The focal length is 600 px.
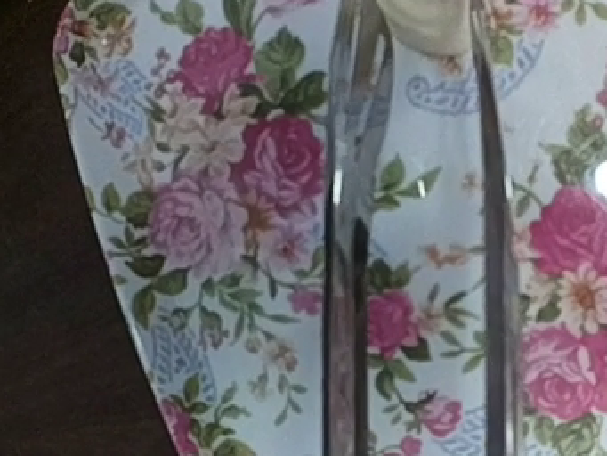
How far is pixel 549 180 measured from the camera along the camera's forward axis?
14.8cm

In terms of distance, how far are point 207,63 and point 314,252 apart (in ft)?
0.226

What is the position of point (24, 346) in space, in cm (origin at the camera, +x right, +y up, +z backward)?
(-11.2, -4.2, -21.8)

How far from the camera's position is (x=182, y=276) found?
18.6 cm

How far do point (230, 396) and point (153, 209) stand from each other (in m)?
0.064

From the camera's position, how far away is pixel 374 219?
16.4 cm

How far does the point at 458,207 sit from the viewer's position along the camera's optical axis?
0.156 metres

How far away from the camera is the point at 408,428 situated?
160 mm

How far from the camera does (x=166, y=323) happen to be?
18.2cm

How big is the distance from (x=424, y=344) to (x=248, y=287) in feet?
0.179

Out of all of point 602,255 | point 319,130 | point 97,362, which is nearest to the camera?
point 602,255

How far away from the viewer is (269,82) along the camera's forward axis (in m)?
0.176

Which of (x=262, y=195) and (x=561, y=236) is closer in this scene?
(x=561, y=236)

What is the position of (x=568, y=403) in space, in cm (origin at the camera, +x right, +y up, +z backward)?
(7.1, -4.6, -14.4)

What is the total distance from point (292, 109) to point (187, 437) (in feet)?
0.333

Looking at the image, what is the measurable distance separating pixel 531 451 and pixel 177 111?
0.483 feet

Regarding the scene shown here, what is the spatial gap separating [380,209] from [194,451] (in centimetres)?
9.1

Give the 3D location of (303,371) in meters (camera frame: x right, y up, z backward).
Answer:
(0.000, -0.041, -0.171)

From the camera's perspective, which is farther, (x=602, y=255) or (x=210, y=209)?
(x=210, y=209)

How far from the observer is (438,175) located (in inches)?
6.24

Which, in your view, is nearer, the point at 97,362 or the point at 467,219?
the point at 467,219

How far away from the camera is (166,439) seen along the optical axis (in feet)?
0.641

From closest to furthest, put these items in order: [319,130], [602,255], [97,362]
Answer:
[602,255] → [319,130] → [97,362]
